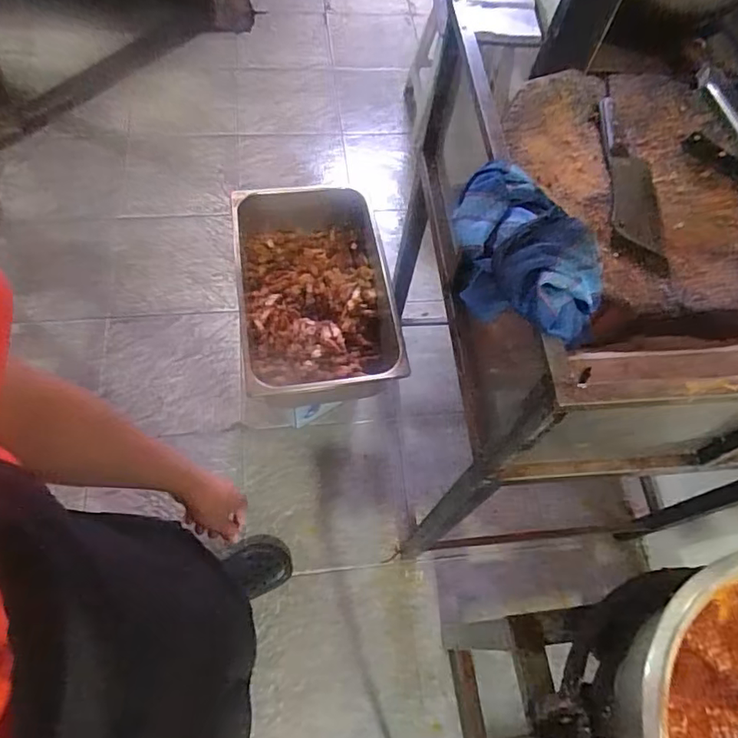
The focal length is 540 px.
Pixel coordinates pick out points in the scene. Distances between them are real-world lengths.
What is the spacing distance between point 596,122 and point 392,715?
129.3cm

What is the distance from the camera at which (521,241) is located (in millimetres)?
534

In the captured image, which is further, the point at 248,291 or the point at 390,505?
the point at 390,505

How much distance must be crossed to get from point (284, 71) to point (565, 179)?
165.8cm

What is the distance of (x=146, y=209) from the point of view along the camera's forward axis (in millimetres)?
1770

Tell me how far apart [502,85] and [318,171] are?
0.84 metres

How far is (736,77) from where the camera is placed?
78.84 inches

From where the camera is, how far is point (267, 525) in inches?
54.06

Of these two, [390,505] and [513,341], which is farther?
[390,505]

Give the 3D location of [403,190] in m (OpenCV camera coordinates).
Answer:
(0.124, -0.634, 1.910)

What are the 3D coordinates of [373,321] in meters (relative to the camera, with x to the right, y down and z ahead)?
(0.011, -0.108, 1.228)

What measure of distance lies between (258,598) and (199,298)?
2.881 feet

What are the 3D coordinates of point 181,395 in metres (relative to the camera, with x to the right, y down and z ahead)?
(-0.524, 0.074, 1.500)

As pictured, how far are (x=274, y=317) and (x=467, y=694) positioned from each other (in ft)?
2.94

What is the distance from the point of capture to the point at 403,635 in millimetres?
1289

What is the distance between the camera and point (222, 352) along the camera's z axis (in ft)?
5.15

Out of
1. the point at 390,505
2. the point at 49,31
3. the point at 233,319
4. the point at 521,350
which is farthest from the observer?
the point at 49,31

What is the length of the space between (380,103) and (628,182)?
4.925 feet

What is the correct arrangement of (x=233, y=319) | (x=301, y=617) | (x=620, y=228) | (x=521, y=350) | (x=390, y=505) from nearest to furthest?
(x=620, y=228) → (x=521, y=350) → (x=301, y=617) → (x=390, y=505) → (x=233, y=319)

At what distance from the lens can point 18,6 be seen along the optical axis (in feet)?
6.45

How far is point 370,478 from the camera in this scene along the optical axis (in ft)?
4.75

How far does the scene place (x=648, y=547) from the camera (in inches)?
55.24
